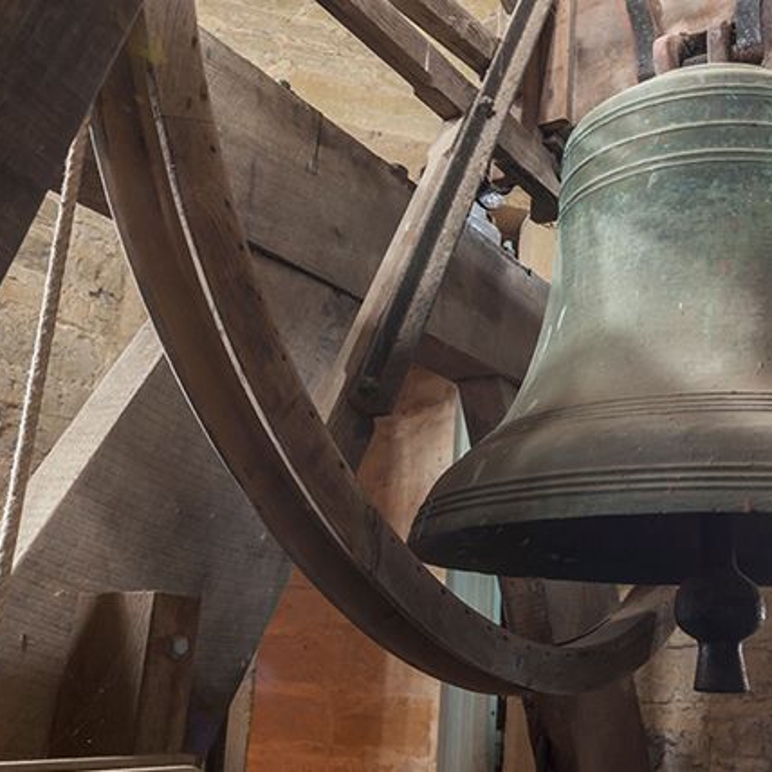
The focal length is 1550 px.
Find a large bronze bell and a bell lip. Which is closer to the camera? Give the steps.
Large bronze bell: at (729, 379), depth ≈ 217.8 cm
Bell lip: at (751, 536), depth ≈ 277.1 cm
Compare the depths: 217.8 < 277.1
Closer: large bronze bell
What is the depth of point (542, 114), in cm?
326.9
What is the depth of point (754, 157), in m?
2.406
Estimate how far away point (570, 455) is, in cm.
210.2
